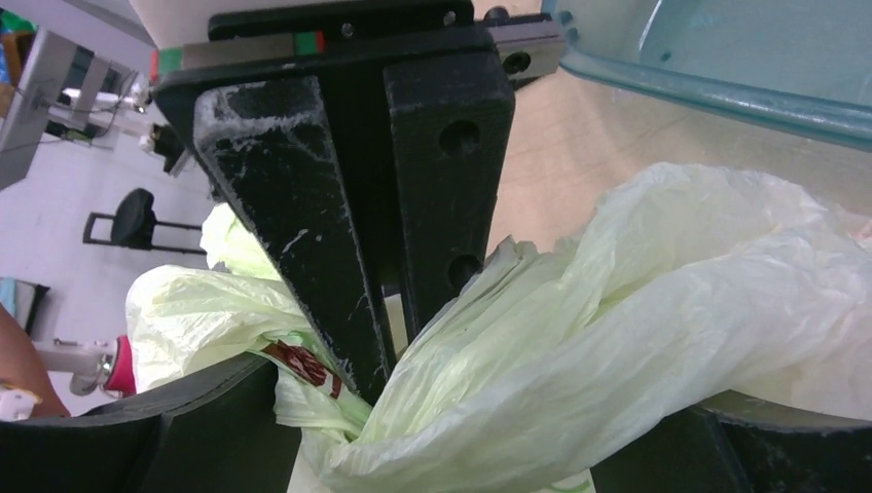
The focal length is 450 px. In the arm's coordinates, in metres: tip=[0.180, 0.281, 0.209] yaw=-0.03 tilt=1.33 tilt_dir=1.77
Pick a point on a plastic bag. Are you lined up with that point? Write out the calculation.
Plastic bag: pixel (697, 300)
Going straight down, the gripper lands at: (654, 389)
Offset right in the picture ≈ 0.081 m
Offset up in the picture ≈ -0.012 m (measured in the arm's xy plane; from this camera angle, the point appears above the landing spot)
Picture right, in the arm's axes = (cos(yaw), sin(yaw)) = (cos(-0.03), sin(-0.03)) = (1.000, -0.030)
Picture up, in the arm's axes = (-sin(yaw), cos(yaw)) = (0.030, 1.000)
Move = offset right × picture right + offset up × picture up = 0.081 × (1.000, -0.030) + (-0.012) × (0.030, 1.000) = (0.081, -0.014) m
Target = tip + move = (0.180, 0.281) + (0.081, -0.014) = (0.261, 0.267) m
Length of the move = √(0.081² + (-0.014)²) = 0.082 m
Lined up (within 0.02 m)? 0.082 ≥ 0.02, so no
